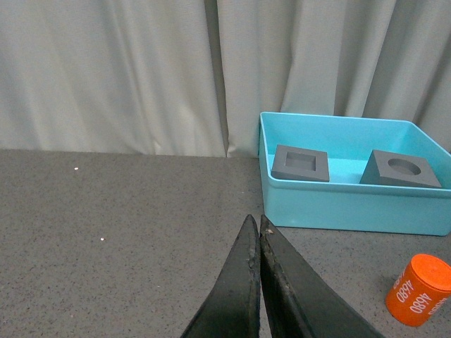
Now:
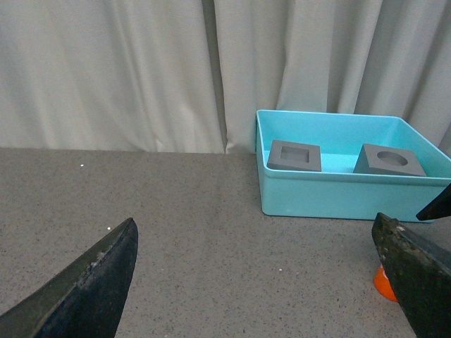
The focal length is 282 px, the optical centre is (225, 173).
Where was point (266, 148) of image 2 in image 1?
[269, 152]
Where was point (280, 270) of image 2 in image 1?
hidden
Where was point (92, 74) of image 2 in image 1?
[87, 73]
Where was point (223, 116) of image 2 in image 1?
[224, 118]
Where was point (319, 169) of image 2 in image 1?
[327, 178]
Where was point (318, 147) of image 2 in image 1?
[325, 153]
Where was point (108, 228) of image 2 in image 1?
[102, 239]
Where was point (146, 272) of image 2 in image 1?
[141, 290]
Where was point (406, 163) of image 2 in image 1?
[419, 171]
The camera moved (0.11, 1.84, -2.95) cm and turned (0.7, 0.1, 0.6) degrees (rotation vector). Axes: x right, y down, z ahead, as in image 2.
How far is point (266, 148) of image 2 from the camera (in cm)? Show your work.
In image 1: (269, 152)
Lens distortion: small
With the camera's turn undone = (269, 152) rotated by (-0.7, -0.1, -0.6) degrees = (268, 155)
Parallax in y = 155 - 148 = 7 px, too small to triangulate
Depth ≈ 66.3 cm
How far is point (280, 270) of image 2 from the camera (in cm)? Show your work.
In image 1: hidden, so can't triangulate
Depth ≈ 39.6 cm
